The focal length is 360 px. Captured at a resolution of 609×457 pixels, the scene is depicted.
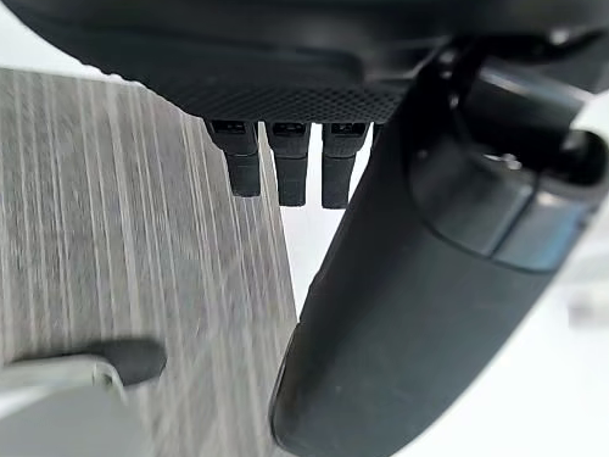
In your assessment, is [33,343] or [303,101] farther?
[33,343]

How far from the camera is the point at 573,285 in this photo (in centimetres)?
29.8

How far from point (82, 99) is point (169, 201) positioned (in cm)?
20.9

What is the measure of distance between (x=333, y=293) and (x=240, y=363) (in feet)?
2.03

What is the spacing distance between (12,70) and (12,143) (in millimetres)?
120

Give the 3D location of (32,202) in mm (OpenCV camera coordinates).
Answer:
(-393, -37, 534)

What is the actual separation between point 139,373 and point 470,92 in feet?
2.03

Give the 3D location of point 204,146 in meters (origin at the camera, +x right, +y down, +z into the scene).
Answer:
(-0.187, -0.153, 0.683)

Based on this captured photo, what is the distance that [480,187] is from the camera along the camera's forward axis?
43mm

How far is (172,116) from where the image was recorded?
2.184 ft

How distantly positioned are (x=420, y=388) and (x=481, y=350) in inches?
0.51

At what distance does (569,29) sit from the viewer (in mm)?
42

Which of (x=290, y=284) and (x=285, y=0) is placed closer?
(x=285, y=0)

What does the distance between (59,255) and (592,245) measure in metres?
0.64

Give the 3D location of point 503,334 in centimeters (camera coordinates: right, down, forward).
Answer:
(3.1, 1.6, 5.6)

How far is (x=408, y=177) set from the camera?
0.05m

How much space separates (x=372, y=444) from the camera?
75 millimetres

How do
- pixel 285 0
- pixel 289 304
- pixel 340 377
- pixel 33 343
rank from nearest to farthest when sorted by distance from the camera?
pixel 285 0 < pixel 340 377 < pixel 33 343 < pixel 289 304

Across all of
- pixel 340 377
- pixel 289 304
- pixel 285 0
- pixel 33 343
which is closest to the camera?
pixel 285 0

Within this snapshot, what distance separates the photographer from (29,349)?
497 millimetres

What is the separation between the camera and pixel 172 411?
0.56m

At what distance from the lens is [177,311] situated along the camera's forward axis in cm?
59.7
